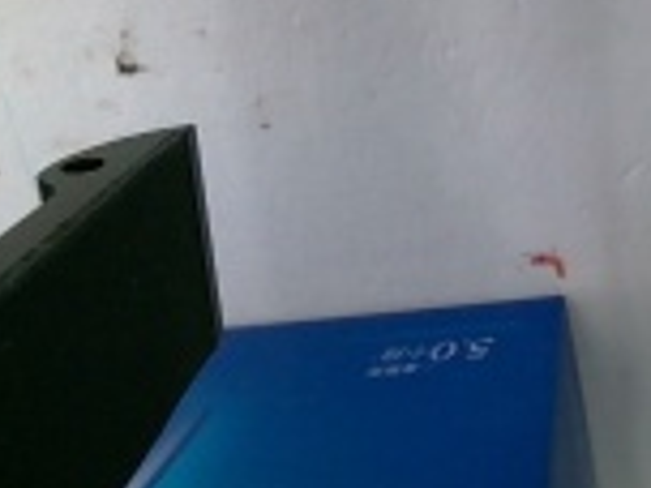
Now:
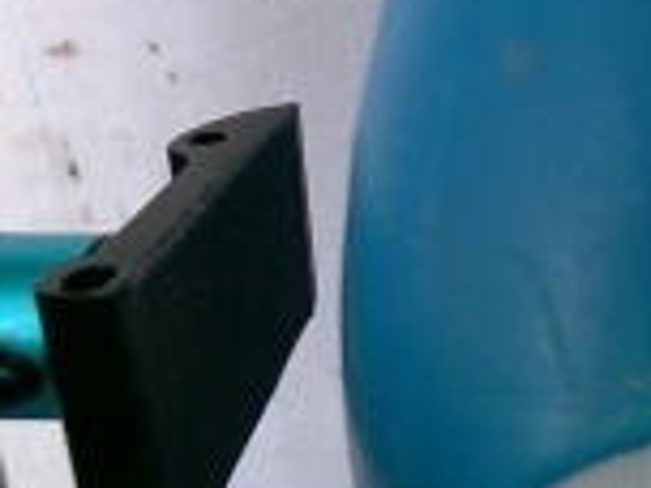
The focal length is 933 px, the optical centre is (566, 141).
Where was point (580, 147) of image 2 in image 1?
out of view
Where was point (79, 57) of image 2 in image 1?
out of view
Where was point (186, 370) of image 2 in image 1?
on the gripper
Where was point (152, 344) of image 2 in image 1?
on the gripper
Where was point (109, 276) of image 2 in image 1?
on the gripper
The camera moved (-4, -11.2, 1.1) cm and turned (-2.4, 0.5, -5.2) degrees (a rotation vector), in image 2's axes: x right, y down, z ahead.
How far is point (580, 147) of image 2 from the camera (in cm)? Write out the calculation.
Match in image 1: out of view, so can't triangulate
Estimated depth ≈ 6.5 cm
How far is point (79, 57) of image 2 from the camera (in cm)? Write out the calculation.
Match in image 1: out of view, so can't triangulate
Estimated depth ≈ 22.4 cm
